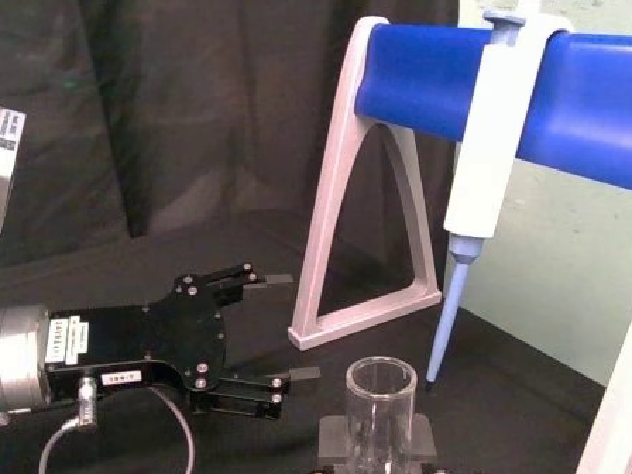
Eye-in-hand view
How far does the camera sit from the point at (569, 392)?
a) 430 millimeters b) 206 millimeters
a

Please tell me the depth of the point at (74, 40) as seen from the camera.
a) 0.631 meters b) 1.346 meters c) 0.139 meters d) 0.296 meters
a

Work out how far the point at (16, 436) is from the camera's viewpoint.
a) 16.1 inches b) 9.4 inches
a

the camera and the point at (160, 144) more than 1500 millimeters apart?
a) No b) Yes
a

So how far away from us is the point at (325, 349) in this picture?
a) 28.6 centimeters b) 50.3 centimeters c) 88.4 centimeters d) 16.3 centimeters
b

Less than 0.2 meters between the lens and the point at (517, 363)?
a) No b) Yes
a

